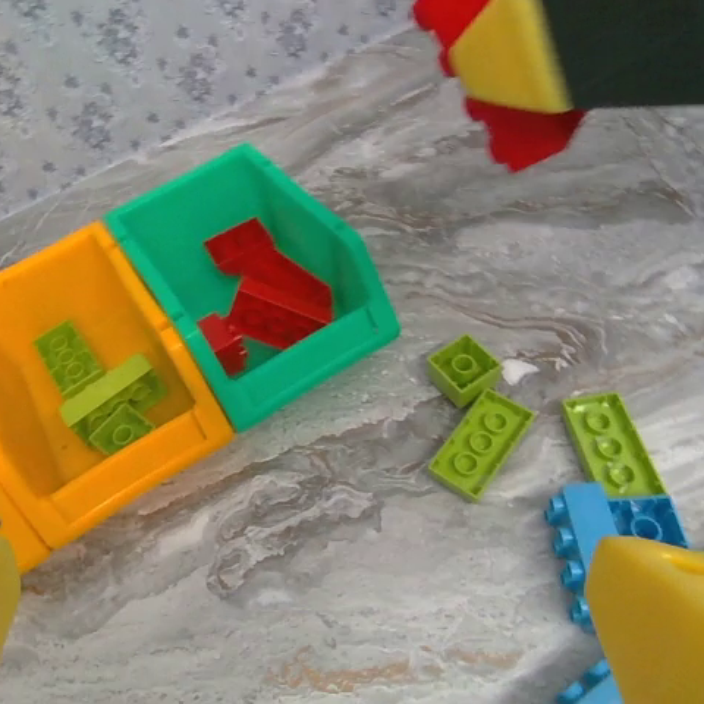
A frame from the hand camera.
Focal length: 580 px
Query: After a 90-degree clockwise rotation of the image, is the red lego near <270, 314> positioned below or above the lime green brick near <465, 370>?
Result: Above.
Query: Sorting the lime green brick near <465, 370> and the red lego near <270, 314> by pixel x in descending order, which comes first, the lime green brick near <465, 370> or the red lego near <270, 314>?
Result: The lime green brick.
